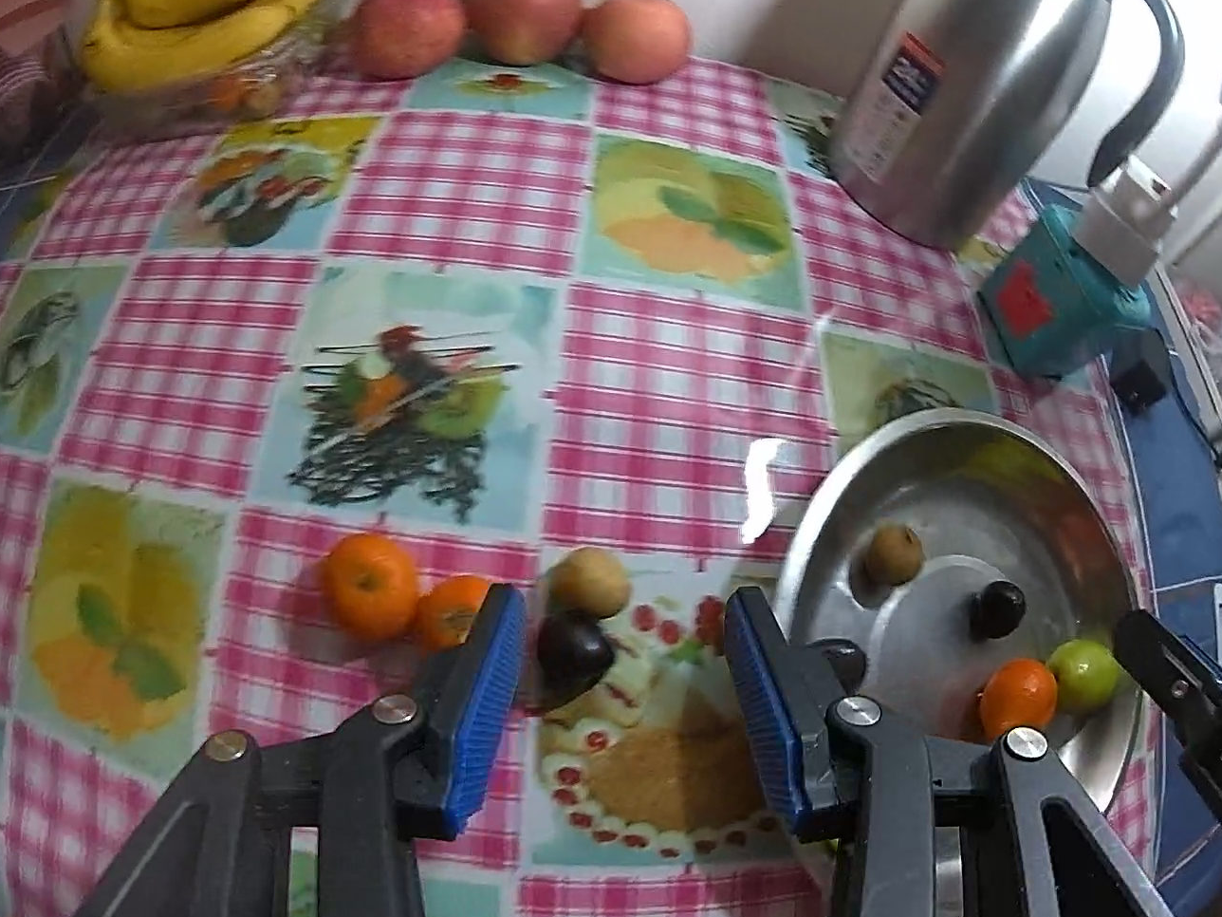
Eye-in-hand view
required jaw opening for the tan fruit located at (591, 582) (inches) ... 1
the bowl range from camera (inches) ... 9
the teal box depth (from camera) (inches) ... 10
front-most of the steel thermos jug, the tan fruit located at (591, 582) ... tan fruit
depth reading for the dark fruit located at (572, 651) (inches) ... 7
